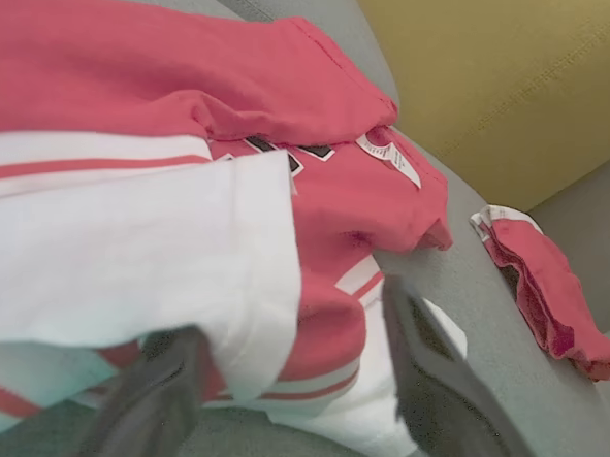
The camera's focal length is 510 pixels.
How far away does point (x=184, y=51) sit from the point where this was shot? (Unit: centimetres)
about 20.5 centimeters
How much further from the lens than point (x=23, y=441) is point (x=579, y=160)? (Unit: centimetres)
about 73.5 centimeters
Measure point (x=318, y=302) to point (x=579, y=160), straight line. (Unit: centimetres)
about 84.8 centimeters
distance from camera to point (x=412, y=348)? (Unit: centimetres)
about 8.5 centimeters
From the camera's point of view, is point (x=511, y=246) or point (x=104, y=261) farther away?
point (x=511, y=246)
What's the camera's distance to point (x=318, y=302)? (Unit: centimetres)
about 13.6 centimeters
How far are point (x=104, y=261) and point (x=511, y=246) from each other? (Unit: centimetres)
about 41.1 centimeters
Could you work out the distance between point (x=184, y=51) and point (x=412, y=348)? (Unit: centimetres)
about 16.5 centimeters
